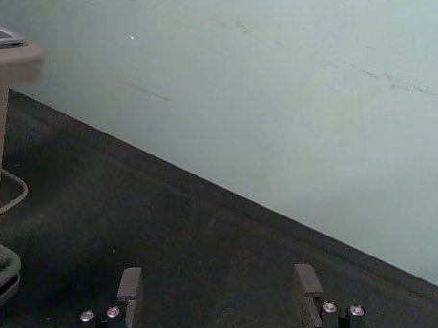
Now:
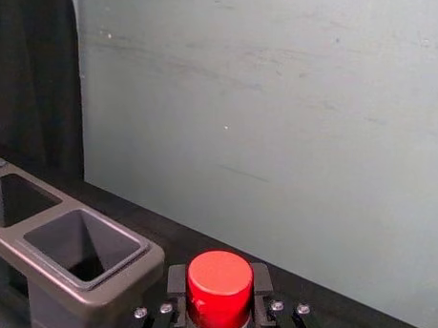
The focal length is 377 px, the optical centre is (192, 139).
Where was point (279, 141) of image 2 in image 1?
[185, 58]
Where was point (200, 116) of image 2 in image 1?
[104, 22]
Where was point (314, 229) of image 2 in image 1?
[209, 153]
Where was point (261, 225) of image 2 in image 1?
[157, 147]
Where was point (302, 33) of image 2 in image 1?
out of view
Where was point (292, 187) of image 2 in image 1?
[193, 108]
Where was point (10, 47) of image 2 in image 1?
out of view
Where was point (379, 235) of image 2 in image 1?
[268, 161]
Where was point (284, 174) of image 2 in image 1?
[187, 93]
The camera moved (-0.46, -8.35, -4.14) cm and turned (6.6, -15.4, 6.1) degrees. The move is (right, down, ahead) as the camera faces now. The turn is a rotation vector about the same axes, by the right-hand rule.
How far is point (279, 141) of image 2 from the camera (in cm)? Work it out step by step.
In image 1: (185, 58)
Lens distortion: small
Without the rotation = (185, 58) rotated by (-6.6, 15.4, -6.1) degrees = (281, 97)
Parallax in y = 97 - 141 = -44 px
Pixels from centre = 97 - 139 = -42 px
Depth = (focal length * move down - pixels from centre * move ahead) / parallax = (377 * (-8.35) - (-42) * (-4.14)) / (-44) = (-3147.95 - 173.88) / (-44) = -3321.83 / (-44) = 75.5 cm
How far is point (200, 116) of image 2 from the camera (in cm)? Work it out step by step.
In image 1: (104, 22)
Lens distortion: small
Without the rotation = (104, 22) rotated by (-6.6, 15.4, -6.1) degrees = (199, 75)
Parallax in y = 75 - 116 = -41 px
Pixels from centre = 75 - 139 = -64 px
Depth = (focal length * move down - pixels from centre * move ahead) / parallax = (377 * (-8.35) - (-64) * (-4.14)) / (-41) = (-3147.95 - 264.96) / (-41) = -3412.91 / (-41) = 83.2 cm
